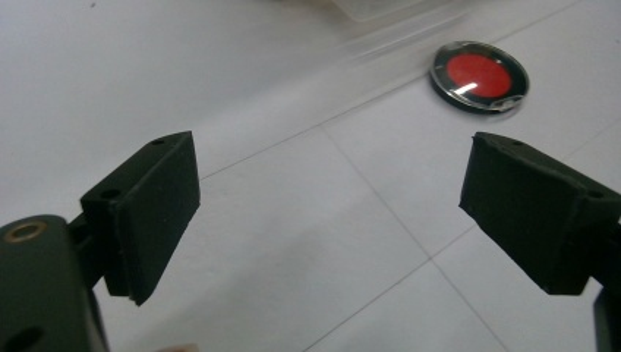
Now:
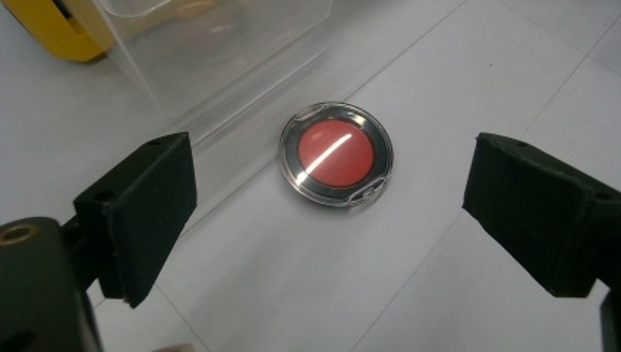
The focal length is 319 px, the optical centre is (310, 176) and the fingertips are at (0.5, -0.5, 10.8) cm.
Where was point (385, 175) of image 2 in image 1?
[523, 94]
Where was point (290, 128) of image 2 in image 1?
[441, 53]
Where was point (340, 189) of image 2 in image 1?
[483, 98]
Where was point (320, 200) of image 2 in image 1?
[465, 102]
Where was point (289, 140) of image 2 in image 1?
[439, 61]
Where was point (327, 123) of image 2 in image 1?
[472, 56]
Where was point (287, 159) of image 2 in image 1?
[438, 73]
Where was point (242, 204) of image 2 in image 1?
[397, 99]
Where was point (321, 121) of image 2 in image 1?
[466, 53]
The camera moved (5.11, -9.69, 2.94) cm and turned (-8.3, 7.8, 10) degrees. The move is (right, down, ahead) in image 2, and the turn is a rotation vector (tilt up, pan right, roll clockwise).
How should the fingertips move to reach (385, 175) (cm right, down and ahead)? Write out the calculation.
Match in image 1: (523, 94)
Lens distortion: small
Without the rotation = (523, 94) rotated by (8.3, -7.8, -10) degrees = (454, 19)
Shift in y = 19 - 175 = -156 px
Pixels from centre = 19 - 176 = -157 px
Depth = (focal length * move down - pixels from centre * move ahead) / shift = (319 * (-9.69) - (-157) * 2.94) / (-156) = (-3091.11 - (-461.58)) / (-156) = -2629.53 / (-156) = 16.9 cm
Right of the camera = (x - centre x) * depth / focal length = (385 - 310) * 16.9 / 319 = 4.0 cm
Down from the camera = (y - centre y) * depth / focal length = (175 - 176) * 16.9 / 319 = -0.1 cm
From the fingertips = (right, down, depth) - fingertips = (4.0, -0.1, 16.9) - (0.5, -0.5, 10.8) = (3.5, 0.4, 6.1) cm
Is that point where the fingertips would close? no
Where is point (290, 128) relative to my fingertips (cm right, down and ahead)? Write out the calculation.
Match in image 1: (441, 53)
Lens distortion: small
Without the rotation = (441, 53) rotated by (8.3, -7.8, -10) degrees = (373, -15)
Shift in y = -15 - 128 = -143 px
Pixels from centre = -15 - 176 = -191 px
Depth = (focal length * move down - pixels from centre * move ahead) / shift = (319 * (-9.69) - (-191) * 2.94) / (-143) = (-3091.11 - (-561.54)) / (-143) = -2529.57 / (-143) = 17.7 cm
Right of the camera = (x - centre x) * depth / focal length = (290 - 310) * 17.7 / 319 = -1.1 cm
Down from the camera = (y - centre y) * depth / focal length = (128 - 176) * 17.7 / 319 = -2.7 cm
From the fingertips = (right, down, depth) - fingertips = (-1.1, -2.7, 17.7) - (0.5, -0.5, 10.8) = (-1.6, -2.2, 6.9) cm
Is that point where the fingertips would close? no
